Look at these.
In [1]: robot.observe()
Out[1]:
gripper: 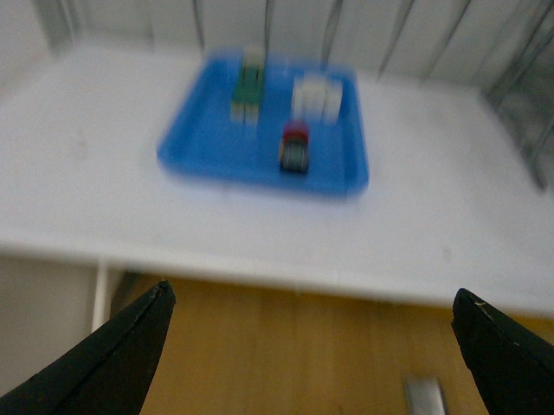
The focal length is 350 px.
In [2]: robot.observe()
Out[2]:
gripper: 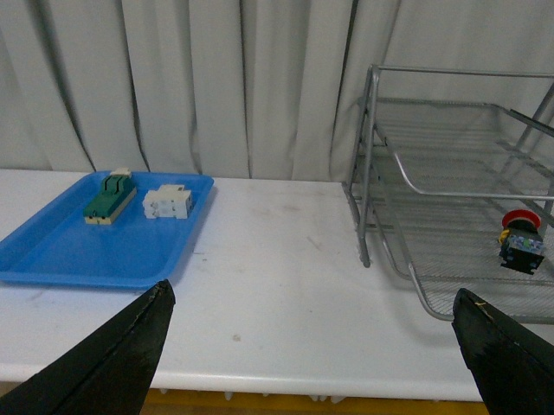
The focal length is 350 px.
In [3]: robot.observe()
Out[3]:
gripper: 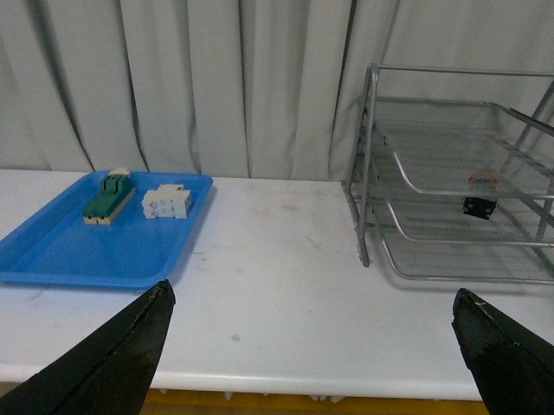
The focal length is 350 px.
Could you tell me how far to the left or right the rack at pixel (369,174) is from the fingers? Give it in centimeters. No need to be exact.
right 13 cm
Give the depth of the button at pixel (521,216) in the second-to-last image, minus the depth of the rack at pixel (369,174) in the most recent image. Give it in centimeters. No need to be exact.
-11 cm
